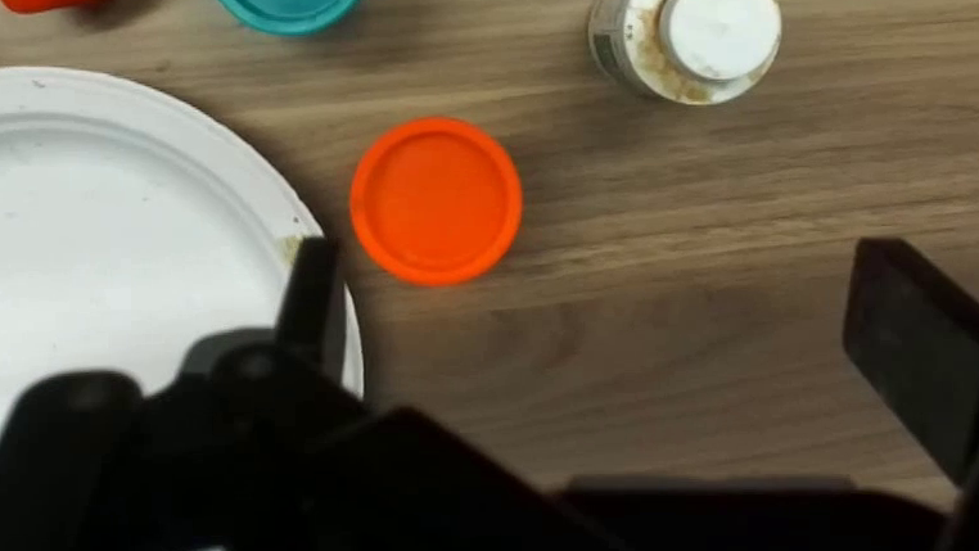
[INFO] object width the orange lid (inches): 2
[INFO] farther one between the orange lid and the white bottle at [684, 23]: orange lid
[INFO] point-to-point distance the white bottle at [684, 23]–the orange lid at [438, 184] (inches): 3
